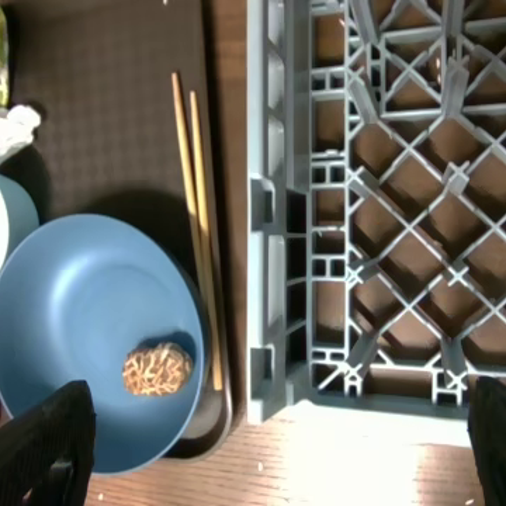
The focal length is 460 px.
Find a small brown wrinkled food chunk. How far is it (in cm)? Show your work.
Position in the image: (156, 371)
Endpoints: (157, 346), (157, 395)
Size in pixels = 395 - 346 = 49 px
True size ≈ 3.9 cm
Distance = focal length · true size / size in pixels = 460 · 3.9 / 49 = 36.6 cm
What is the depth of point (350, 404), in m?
0.319
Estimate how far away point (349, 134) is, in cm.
32.1
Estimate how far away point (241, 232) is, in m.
0.363
